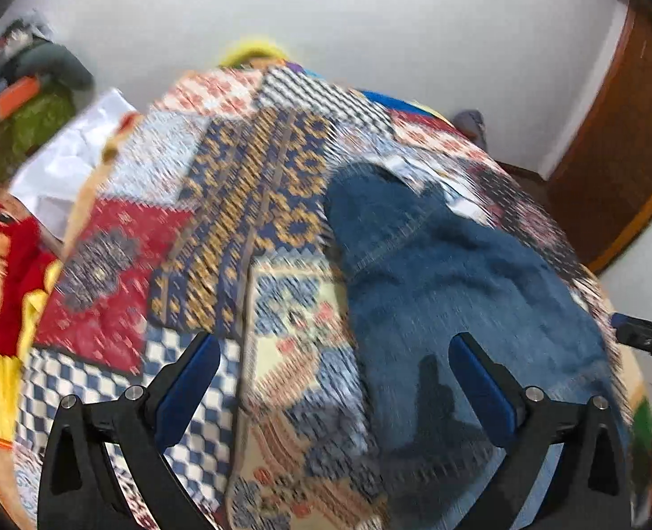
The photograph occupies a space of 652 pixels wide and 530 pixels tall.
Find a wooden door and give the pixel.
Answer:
(619, 139)

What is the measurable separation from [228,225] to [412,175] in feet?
0.693

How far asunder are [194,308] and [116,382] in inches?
4.02

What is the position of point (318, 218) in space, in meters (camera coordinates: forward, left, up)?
(0.254, 0.007, 0.043)

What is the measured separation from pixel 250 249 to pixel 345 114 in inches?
11.60

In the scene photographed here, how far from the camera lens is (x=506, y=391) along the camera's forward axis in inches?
2.59

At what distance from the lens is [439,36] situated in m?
0.875

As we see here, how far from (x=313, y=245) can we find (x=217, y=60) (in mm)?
1195

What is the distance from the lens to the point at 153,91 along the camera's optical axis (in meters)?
0.918

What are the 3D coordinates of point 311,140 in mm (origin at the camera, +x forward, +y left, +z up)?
(354, 21, 173)

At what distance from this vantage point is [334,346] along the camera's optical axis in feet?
0.639

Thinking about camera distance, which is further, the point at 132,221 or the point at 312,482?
the point at 132,221

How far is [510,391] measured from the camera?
6.5 centimetres

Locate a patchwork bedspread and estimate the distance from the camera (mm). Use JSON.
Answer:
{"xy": [253, 210], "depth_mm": 265}

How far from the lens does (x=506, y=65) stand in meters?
0.957

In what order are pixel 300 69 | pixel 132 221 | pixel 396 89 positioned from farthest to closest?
pixel 396 89 → pixel 300 69 → pixel 132 221

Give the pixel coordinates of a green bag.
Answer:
[25, 116]

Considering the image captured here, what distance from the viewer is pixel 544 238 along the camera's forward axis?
322 mm

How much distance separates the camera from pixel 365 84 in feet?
3.621

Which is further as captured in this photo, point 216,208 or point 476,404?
point 216,208
